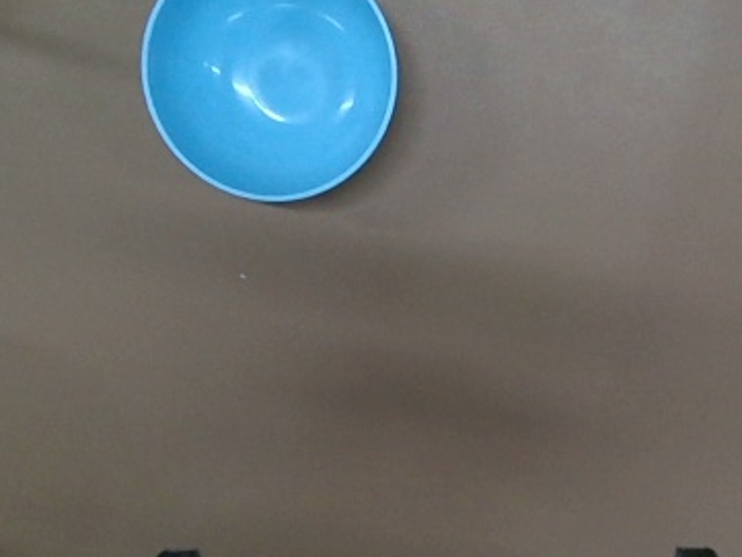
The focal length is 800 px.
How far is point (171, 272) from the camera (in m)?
0.48
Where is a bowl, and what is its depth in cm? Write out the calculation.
Location: (268, 44)
Edges: (142, 69), (395, 69)
Size in pixels = 395 − 142 = 253 px
Physical size ≈ 13.3 cm
Depth = focal length × physical size / size in pixels = 800 × 13.3 / 253 = 42.1 cm
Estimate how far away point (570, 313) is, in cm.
49.1
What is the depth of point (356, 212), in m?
0.48
